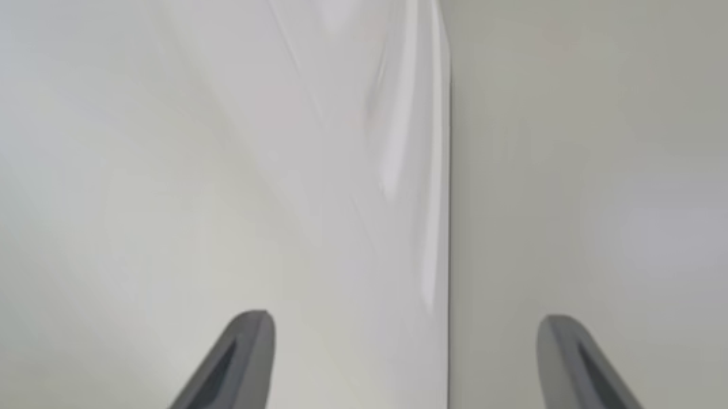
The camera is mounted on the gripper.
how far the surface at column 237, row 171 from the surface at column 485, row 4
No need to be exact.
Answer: around 22in
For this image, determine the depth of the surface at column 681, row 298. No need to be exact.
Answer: around 16in
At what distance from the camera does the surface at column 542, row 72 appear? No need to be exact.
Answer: around 23in
